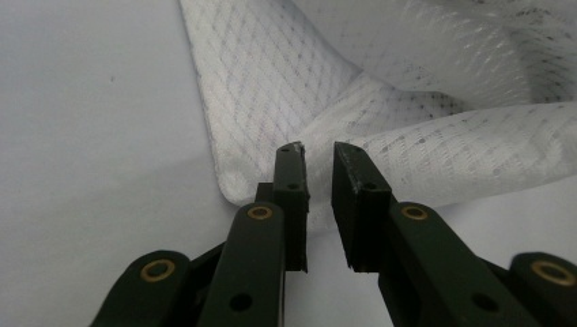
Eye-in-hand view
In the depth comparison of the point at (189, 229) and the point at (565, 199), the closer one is the point at (189, 229).
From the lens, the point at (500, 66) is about 12.9 cm away.
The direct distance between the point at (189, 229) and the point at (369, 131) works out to 7.9 cm.
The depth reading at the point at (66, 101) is 10.0 cm.
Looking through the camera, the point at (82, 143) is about 9.9 cm away.
